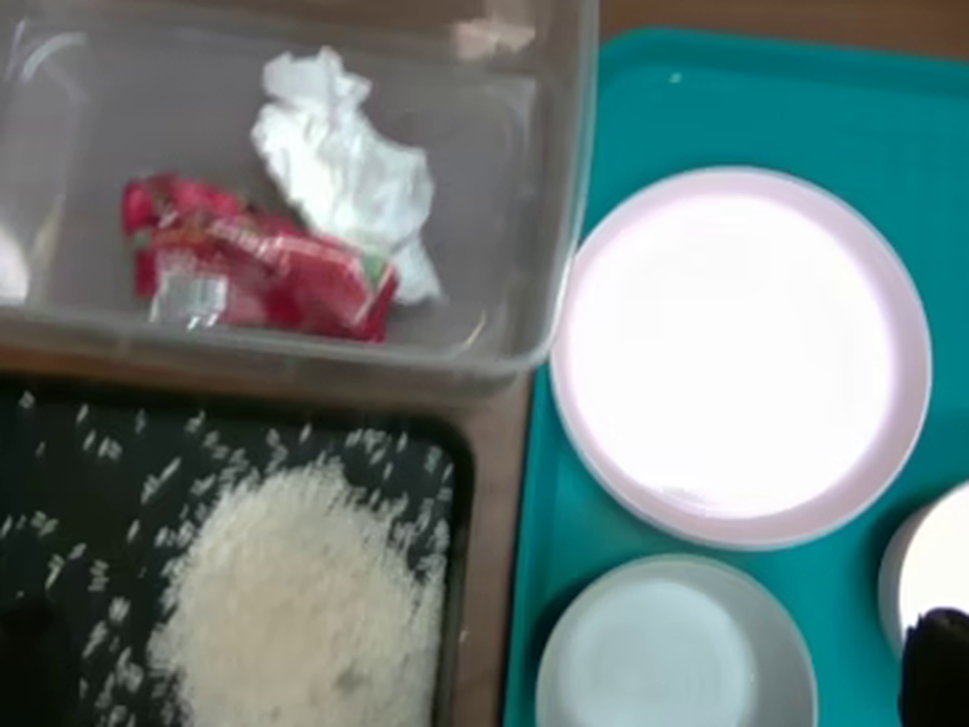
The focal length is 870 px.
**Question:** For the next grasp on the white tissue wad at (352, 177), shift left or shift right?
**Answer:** Left

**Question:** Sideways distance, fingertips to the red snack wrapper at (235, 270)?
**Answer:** 12.2 cm to the left

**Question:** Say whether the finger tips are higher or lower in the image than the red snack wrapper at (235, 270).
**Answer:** Lower

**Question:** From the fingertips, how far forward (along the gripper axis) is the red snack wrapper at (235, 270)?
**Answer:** 30.6 cm

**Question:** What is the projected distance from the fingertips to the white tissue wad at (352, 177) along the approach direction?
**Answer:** 32.3 cm

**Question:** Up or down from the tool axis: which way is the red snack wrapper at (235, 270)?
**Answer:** Down

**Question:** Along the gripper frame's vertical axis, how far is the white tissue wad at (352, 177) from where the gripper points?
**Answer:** 3.8 cm down

